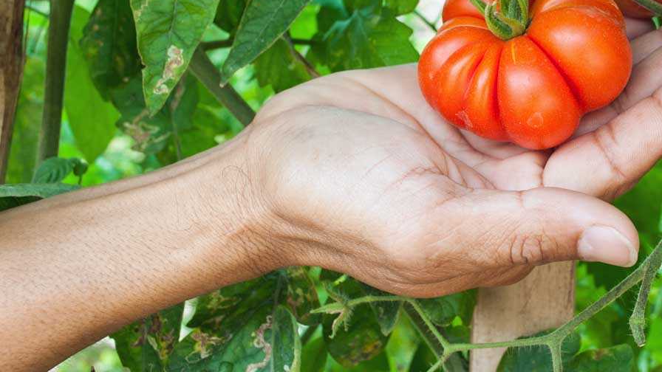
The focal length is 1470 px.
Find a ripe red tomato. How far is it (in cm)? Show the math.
Location: (527, 65)
Edges: (418, 83), (629, 46)
Apparent size = √((629 - 418)² + (83 - 46)²) = 214 px
Physical size ≈ 8.5 cm
Distance = focal length · physical size / apparent size = 1470 · 8.5 / 214 = 58.4 cm
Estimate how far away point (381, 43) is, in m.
0.74
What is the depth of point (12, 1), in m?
0.67
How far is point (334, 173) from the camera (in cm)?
55.9
